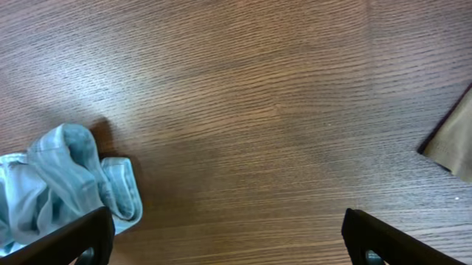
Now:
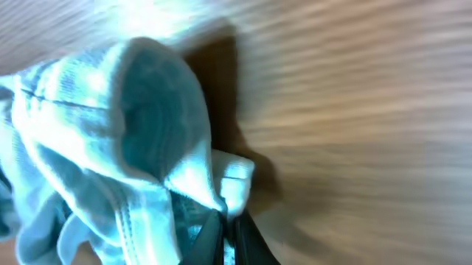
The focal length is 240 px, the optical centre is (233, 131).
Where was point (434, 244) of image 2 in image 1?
[256, 170]
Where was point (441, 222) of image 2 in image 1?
[255, 160]
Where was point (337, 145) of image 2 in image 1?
[219, 136]
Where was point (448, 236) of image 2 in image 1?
[258, 165]
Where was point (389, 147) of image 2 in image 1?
[235, 134]
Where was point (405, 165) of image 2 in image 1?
[241, 140]
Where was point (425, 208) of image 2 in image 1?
[250, 155]
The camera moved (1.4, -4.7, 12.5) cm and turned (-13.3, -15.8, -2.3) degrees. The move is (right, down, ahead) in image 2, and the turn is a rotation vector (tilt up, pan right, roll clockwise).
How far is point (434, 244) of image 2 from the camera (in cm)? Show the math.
In image 1: (256, 170)
Lens distortion: small
Corrected for the turn = (256, 170) rotated by (13.3, 15.8, 2.3) degrees = (325, 117)
Parallax in y = 117 - 244 = -127 px
Pixels from centre = 117 - 131 = -14 px
Depth = (focal length * move down - pixels from centre * move ahead) / parallax = (240 * (-4.7) - (-14) * 12.5) / (-127) = (-1128 - (-175)) / (-127) = -953 / (-127) = 7.5 cm
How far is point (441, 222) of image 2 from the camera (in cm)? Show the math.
In image 1: (255, 160)
Lens distortion: small
Corrected for the turn = (255, 160) rotated by (13.3, 15.8, 2.3) degrees = (325, 106)
Parallax in x = 325 - 441 = -116 px
Pixels from centre = 325 - 233 = 92 px
Depth = (focal length * move right - pixels from centre * move ahead) / parallax = (240 * 1.4 - 92 * 12.5) / (-116) = (336 - 1150) / (-116) = -814 / (-116) = 7.0 cm
